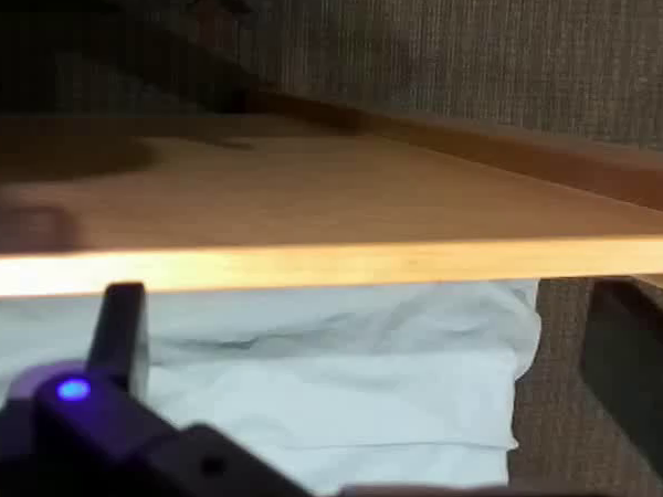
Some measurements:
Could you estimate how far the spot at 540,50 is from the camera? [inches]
42.8 in

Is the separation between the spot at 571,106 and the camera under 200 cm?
yes

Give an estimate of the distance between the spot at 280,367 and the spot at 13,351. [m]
0.170 m

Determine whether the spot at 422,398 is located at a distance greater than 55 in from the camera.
no

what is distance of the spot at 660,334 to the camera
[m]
0.146 m

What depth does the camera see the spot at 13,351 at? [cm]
47.2 cm

